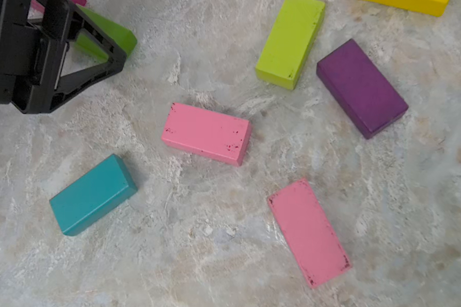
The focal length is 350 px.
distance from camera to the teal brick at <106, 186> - 25.4 centimetres
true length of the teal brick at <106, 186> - 6.3 centimetres
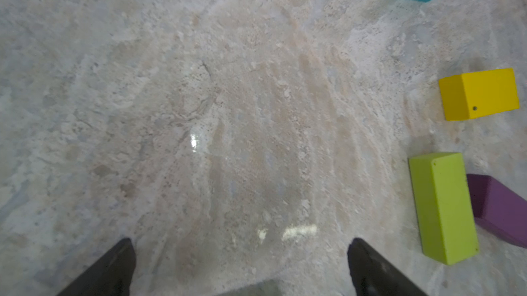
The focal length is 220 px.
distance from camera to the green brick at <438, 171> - 13.8 centimetres
